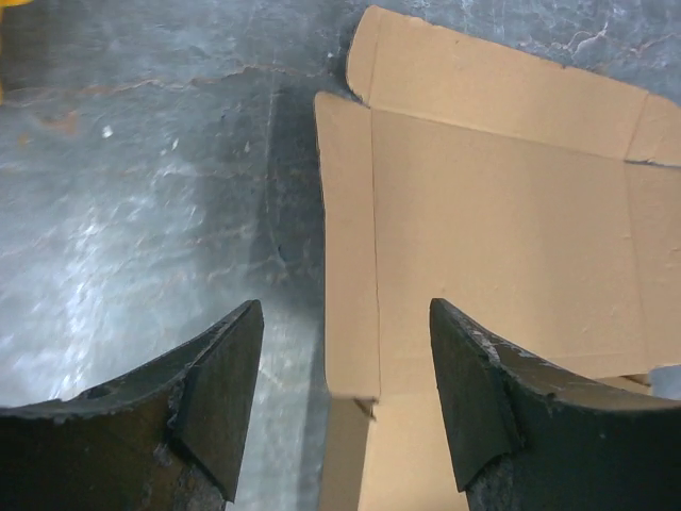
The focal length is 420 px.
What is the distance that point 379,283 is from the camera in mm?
248

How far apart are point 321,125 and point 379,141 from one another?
0.06 metres

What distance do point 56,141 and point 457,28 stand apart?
0.25 metres

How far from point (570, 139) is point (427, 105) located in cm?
14.1

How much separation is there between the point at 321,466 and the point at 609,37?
40.6 centimetres

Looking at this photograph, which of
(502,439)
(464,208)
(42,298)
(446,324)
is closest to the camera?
(502,439)

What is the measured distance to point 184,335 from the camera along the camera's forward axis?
24.8 cm

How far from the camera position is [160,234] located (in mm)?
233

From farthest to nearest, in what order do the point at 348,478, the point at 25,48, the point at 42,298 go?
the point at 348,478, the point at 42,298, the point at 25,48

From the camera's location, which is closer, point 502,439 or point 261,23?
point 502,439

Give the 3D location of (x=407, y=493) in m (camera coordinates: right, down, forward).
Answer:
(0.049, 0.194, 0.335)

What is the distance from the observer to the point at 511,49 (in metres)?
0.30

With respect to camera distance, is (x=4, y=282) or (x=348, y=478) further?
(x=348, y=478)

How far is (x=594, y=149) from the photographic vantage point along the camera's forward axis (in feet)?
1.15

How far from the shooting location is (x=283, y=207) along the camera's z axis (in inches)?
10.12

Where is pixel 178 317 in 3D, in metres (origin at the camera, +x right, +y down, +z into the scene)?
(-0.100, 0.037, 0.244)

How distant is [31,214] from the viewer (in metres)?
0.21

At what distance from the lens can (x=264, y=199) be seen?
0.25m

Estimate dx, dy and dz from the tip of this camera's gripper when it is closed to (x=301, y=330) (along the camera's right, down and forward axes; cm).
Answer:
(-2.8, 3.1, 12.7)

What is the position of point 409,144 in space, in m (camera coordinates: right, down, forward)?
(0.041, -0.072, 0.272)

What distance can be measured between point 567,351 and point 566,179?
0.442 ft

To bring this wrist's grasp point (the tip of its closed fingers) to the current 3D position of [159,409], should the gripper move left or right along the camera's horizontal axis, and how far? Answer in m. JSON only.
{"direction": "left", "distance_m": 0.029}

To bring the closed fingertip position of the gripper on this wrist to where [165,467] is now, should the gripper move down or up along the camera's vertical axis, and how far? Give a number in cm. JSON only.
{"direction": "down", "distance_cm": 1.7}

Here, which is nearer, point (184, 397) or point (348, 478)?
point (184, 397)

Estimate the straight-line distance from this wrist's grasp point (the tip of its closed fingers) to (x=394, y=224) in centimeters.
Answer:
12.0

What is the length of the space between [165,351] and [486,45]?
0.29m

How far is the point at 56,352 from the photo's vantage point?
0.22 m
